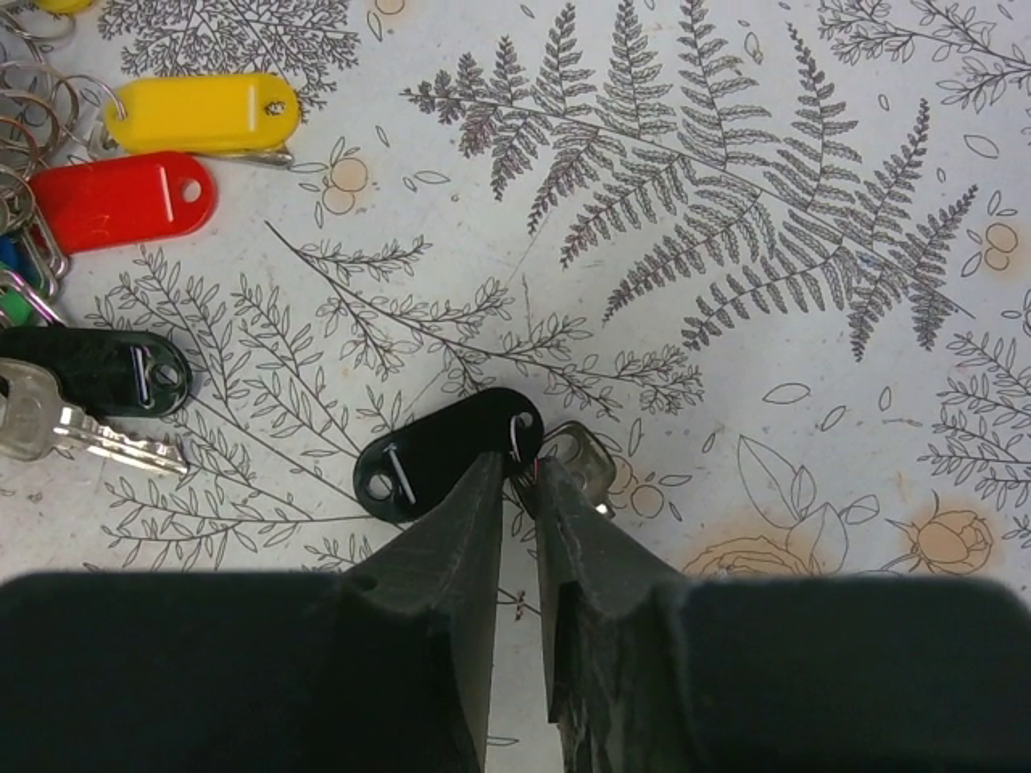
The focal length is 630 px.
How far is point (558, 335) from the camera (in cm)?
16.2
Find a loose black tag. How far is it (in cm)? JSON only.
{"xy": [443, 456], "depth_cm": 15.1}
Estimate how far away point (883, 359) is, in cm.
16.4
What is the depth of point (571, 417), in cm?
15.9
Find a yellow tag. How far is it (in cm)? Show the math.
Pixel: (202, 113)
Endpoints: (105, 113), (300, 113)
Size in the image = 300 - 105 = 195 px
Actual size ≈ 5.0 cm
Depth = focal length · actual size / size in the image = 630 · 5.0 / 195 = 16.2 cm
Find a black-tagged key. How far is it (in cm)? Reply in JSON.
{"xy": [89, 371], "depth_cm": 15.0}
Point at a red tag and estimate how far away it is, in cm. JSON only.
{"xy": [121, 202], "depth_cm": 15.9}
